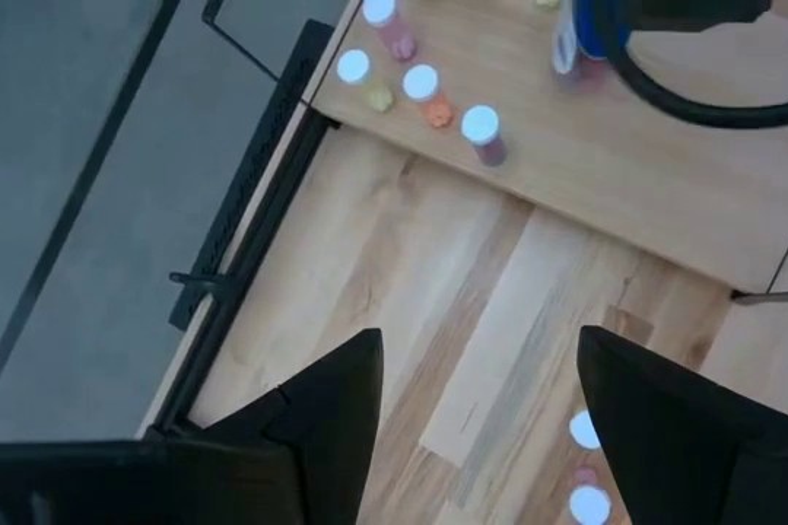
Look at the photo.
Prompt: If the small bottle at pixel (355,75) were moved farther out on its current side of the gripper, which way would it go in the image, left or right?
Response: left

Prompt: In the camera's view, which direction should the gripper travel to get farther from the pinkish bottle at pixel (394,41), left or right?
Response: right

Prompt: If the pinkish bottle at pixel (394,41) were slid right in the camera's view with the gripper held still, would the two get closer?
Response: yes

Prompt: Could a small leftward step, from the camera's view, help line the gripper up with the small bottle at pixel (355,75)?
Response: yes

